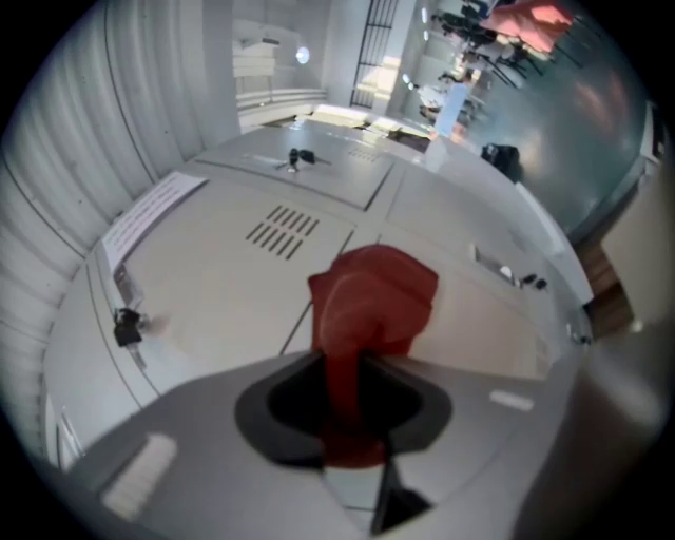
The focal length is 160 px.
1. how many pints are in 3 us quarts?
there are 6 us pints in 3 us quarts.
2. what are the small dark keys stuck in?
the locker locks
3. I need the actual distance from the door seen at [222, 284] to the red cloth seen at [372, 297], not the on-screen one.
around 133 mm
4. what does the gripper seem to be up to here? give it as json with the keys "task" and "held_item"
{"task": "moving a cloth at a set of lockers", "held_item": "cloth"}
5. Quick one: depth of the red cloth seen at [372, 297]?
around 103 mm
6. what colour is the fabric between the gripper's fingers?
it's a dark red.
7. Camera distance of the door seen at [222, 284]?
around 128 mm
